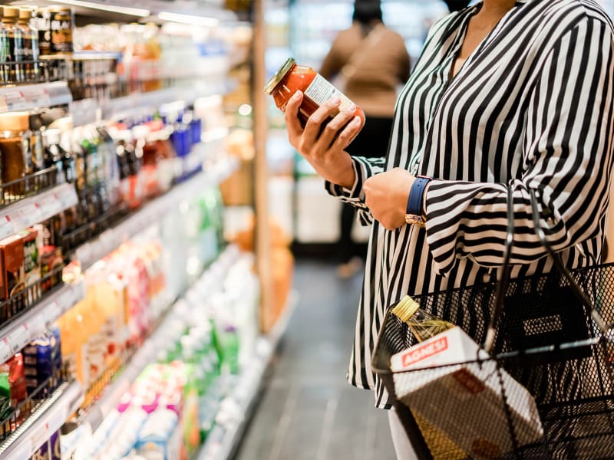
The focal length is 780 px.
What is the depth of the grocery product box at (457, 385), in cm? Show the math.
Edges: (411, 347), (520, 447)
Real size ≈ 20.3 cm
Size in the image = √((520 - 411)² + (447 - 347)²) = 148 px
Depth = focal length · real size / size in the image = 780 · 20.3 / 148 = 107.0 cm
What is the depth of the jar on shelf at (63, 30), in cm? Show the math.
Edges: (61, 7), (61, 53)
Real size ≈ 10.5 cm
Size in the image = 53 - 7 = 46 px
Depth = focal length · real size / size in the image = 780 · 10.5 / 46 = 178.0 cm
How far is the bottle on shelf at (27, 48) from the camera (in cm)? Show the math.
Edges: (25, 8), (33, 79)
Real size ≈ 15.1 cm
Size in the image = √((33 - 25)² + (79 - 8)²) = 71 px
Depth = focal length · real size / size in the image = 780 · 15.1 / 71 = 165.9 cm
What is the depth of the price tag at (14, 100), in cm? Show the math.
Edges: (0, 100), (25, 100)
Real size ≈ 4.8 cm
Size in the image = 25 - 0 = 25 px
Depth = focal length · real size / size in the image = 780 · 4.8 / 25 = 149.8 cm
